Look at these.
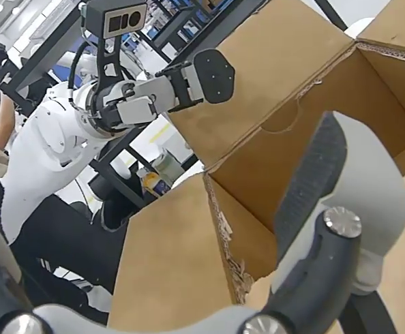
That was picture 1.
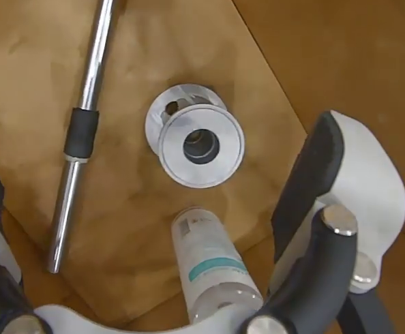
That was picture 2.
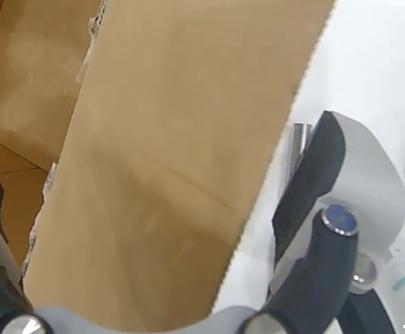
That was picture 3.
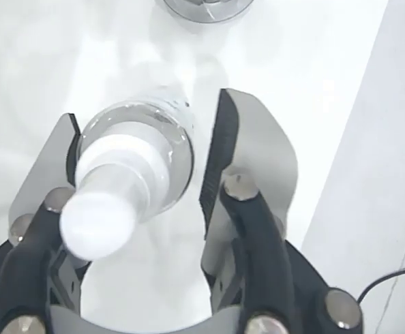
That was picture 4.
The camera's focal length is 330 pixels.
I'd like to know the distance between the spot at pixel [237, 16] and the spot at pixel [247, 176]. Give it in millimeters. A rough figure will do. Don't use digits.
One hundred nineteen millimetres

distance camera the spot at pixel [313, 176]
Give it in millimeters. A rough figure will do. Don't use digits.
Two hundred eight millimetres

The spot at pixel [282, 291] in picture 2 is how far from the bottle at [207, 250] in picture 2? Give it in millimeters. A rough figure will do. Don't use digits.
One hundred thirty-four millimetres

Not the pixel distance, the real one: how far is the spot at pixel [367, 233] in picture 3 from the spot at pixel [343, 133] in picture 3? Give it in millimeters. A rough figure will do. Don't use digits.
Twenty-six millimetres

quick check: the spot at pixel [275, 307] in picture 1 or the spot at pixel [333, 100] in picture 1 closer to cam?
The spot at pixel [275, 307] in picture 1

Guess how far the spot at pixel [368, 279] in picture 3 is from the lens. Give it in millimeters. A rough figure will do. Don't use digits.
Eighty-seven millimetres

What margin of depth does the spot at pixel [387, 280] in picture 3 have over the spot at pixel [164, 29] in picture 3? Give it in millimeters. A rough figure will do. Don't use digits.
One hundred one millimetres

